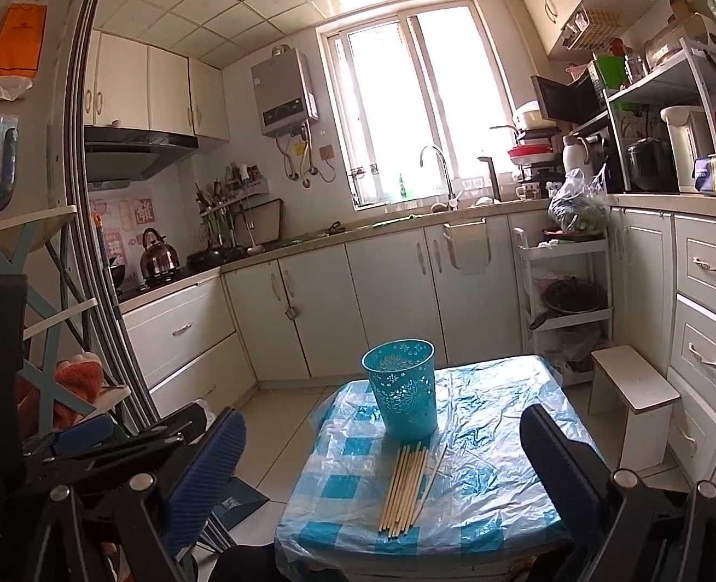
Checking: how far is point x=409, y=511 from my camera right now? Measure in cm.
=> Its depth is about 40.3 cm.
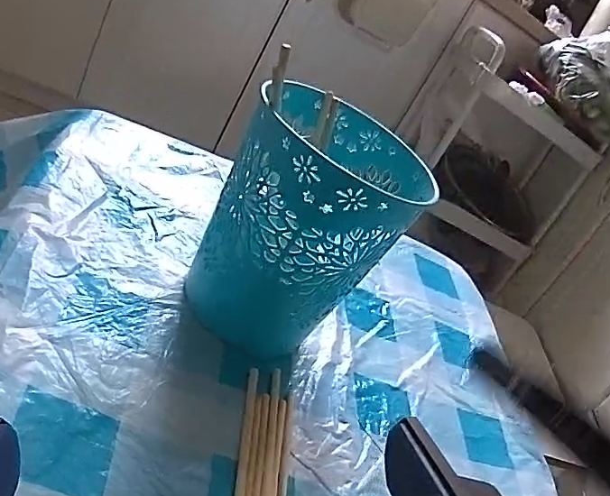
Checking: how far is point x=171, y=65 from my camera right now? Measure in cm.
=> Its depth is about 126.7 cm.
